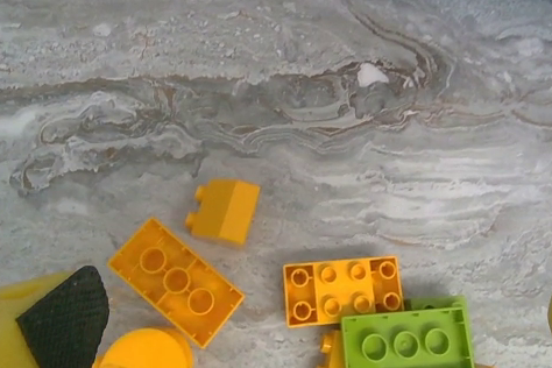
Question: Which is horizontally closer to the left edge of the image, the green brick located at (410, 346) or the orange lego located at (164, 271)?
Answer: The orange lego

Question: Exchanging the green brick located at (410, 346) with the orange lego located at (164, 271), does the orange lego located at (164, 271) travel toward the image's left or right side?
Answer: Right

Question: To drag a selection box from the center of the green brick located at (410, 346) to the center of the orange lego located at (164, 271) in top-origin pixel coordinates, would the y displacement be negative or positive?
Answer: Negative

